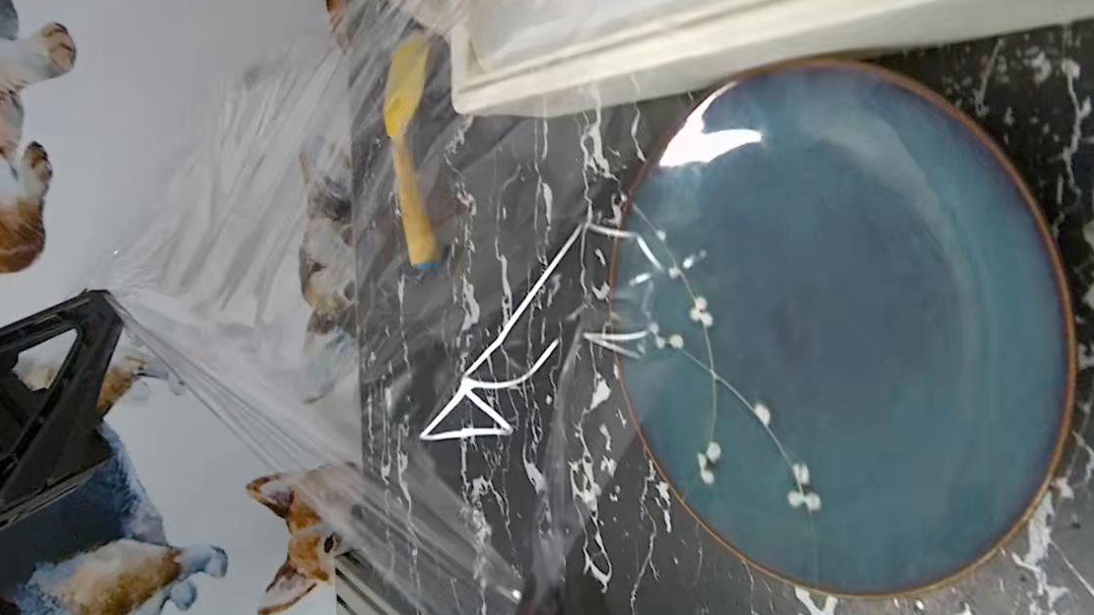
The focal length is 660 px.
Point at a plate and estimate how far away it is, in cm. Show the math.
Location: (844, 299)
Opposite edges: (633, 352), (1068, 304)
Size in the image = sqrt((1068 - 633)**2 + (352 - 304)**2) = 438 px
Physical size ~ 20.9 cm
Depth = focal length * physical size / size in the image = 660 * 20.9 / 438 = 31.5 cm
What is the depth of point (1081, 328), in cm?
24.0
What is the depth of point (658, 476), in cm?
39.8
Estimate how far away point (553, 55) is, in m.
0.354
